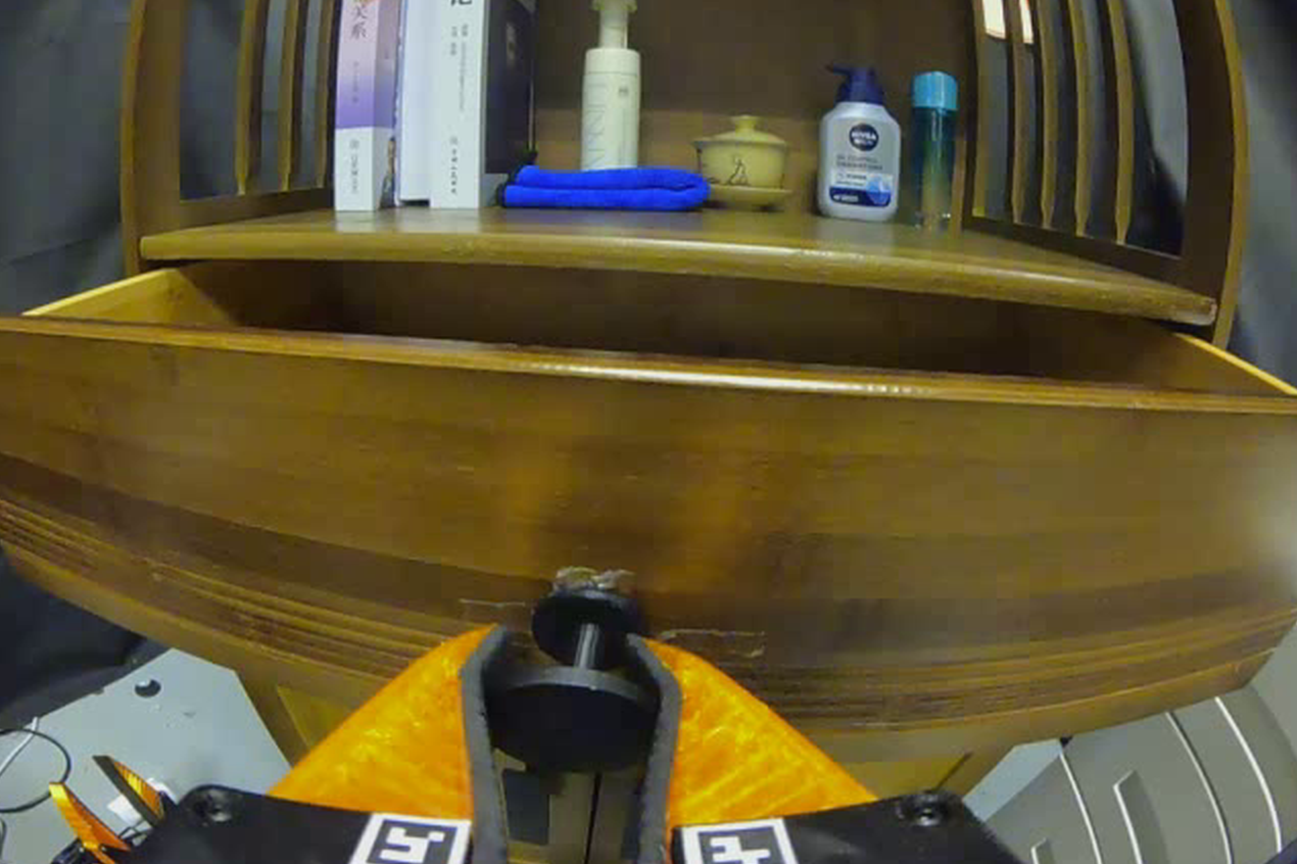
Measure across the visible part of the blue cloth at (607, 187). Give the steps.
Real size ~ 13.3 cm
Opposite edges: (507, 184), (707, 190)
Size in pixels = sqrt((707 - 507)**2 + (190 - 184)**2) = 200 px
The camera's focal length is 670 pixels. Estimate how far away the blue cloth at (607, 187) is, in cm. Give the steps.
Depth = focal length * real size / size in pixels = 670 * 13.3 / 200 = 44.6 cm
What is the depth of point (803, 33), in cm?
49.5
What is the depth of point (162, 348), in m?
0.139
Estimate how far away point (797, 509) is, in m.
0.129
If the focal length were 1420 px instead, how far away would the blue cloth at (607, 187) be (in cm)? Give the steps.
Depth = focal length * real size / size in pixels = 1420 * 13.3 / 200 = 94.4 cm
